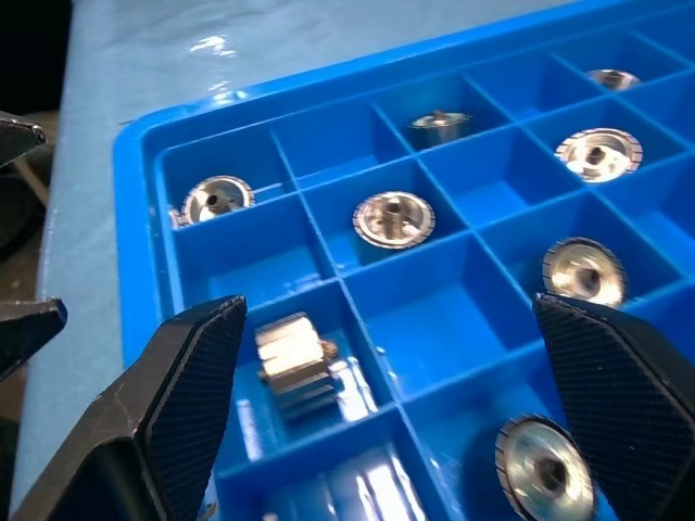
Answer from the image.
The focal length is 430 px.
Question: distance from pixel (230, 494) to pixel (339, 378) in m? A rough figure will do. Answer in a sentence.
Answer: My estimate is 0.06 metres.

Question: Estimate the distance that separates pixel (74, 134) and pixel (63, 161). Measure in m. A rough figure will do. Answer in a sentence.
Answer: The distance is about 0.03 metres.

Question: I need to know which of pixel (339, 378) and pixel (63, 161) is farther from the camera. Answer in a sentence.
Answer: Pixel (63, 161) is the farther one.

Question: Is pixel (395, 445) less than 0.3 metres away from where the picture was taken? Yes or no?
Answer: Yes

